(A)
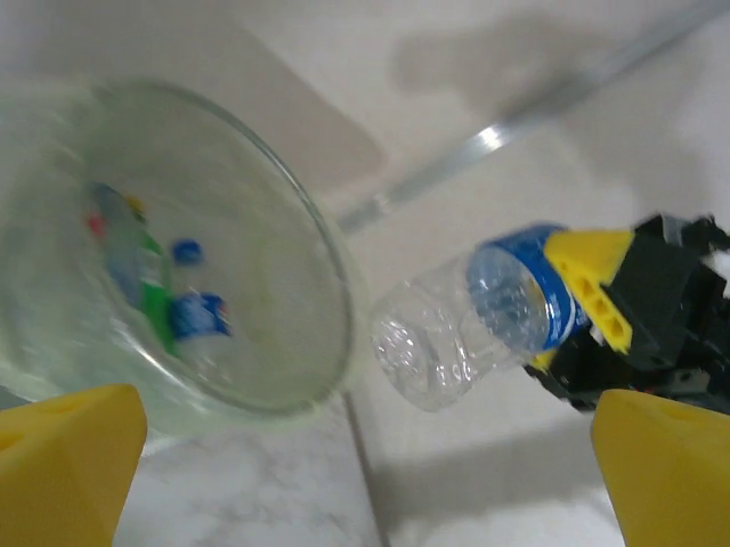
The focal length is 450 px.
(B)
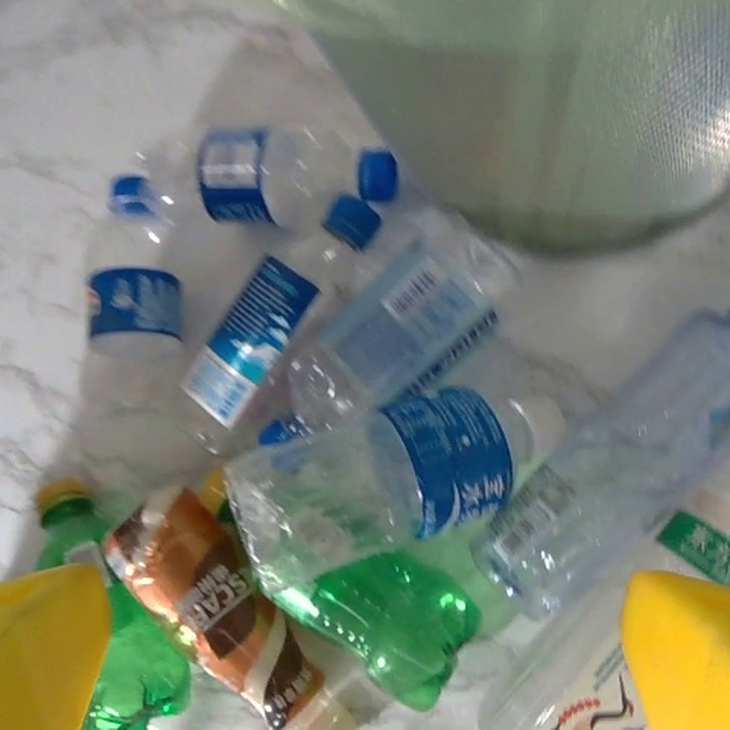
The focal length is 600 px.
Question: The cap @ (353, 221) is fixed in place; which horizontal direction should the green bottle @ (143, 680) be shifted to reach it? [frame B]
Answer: Right

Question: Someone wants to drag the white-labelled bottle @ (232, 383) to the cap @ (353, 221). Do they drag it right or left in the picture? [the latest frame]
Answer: Right

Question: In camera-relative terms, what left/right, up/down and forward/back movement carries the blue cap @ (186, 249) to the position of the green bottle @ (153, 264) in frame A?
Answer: Left: 0 millimetres, down: 16 millimetres, back: 72 millimetres

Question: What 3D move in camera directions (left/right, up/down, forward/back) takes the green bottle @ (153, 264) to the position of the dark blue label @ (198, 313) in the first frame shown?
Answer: Right: 31 millimetres, down: 44 millimetres, forward: 24 millimetres

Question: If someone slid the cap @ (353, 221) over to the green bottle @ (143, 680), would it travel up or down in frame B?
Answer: Down

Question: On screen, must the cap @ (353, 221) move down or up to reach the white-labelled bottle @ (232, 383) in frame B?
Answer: Down

